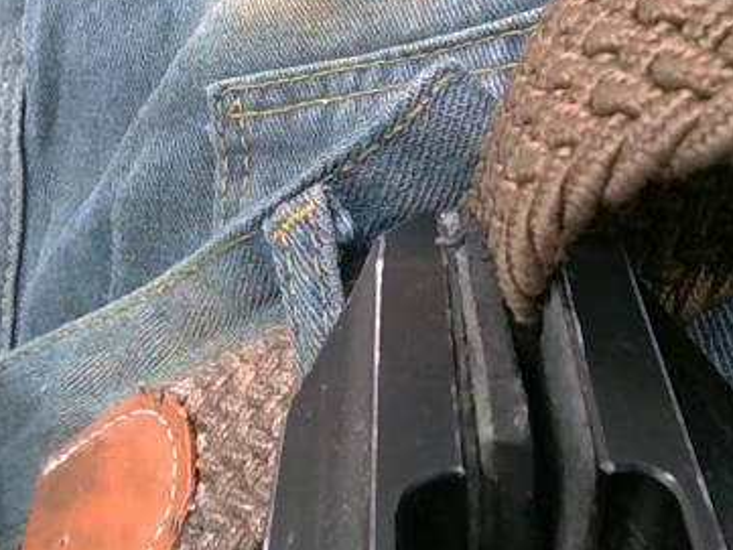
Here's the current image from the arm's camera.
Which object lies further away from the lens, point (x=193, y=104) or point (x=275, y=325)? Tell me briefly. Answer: For point (x=193, y=104) versus point (x=275, y=325), the deeper object is point (x=193, y=104).
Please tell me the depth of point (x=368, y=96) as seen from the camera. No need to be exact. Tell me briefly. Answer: In this image, the depth of point (x=368, y=96) is roughly 12 centimetres.
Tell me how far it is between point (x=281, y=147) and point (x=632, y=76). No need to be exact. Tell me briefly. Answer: A string stretched from point (x=281, y=147) to point (x=632, y=76) would measure 8 centimetres.
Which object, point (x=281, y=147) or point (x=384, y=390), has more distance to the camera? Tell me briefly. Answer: In this photo, of point (x=281, y=147) and point (x=384, y=390), the more distant one is point (x=281, y=147).
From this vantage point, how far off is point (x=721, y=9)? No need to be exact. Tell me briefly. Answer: The distance from the camera to point (x=721, y=9) is 6 centimetres.
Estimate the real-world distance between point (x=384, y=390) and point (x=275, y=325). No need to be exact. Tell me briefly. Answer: From point (x=384, y=390) to point (x=275, y=325) it is 6 centimetres.
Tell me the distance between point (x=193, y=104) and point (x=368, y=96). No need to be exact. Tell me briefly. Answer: The Euclidean distance from point (x=193, y=104) to point (x=368, y=96) measures 4 centimetres.
